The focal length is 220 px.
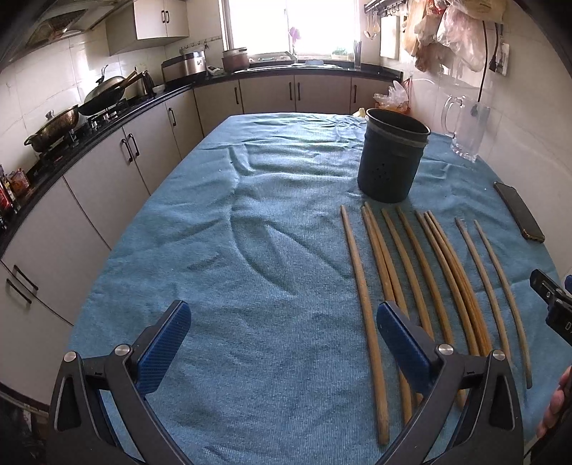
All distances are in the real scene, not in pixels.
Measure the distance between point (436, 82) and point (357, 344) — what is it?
3.766ft

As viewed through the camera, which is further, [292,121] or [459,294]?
[292,121]

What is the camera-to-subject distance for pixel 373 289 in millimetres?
180

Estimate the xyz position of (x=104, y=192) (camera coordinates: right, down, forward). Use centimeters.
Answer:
(-77.1, -19.6, 69.1)

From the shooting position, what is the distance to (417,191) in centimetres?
27.6

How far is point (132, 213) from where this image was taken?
0.892 meters

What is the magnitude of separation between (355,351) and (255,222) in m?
0.165

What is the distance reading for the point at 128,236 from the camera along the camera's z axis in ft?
0.759

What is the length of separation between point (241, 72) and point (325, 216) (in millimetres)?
1466

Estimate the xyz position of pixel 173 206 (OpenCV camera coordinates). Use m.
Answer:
(-0.149, -0.042, 0.268)

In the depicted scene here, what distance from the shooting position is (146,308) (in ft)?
0.551

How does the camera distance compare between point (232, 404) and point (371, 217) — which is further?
point (371, 217)

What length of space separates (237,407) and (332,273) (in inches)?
5.42

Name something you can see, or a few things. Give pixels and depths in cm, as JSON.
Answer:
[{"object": "cloth", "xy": [271, 258], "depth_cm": 20.8}]

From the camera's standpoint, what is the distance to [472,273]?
0.177 metres

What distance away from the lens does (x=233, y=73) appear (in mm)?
1168

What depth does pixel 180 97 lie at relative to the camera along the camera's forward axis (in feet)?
3.621

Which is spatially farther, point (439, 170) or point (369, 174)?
point (439, 170)
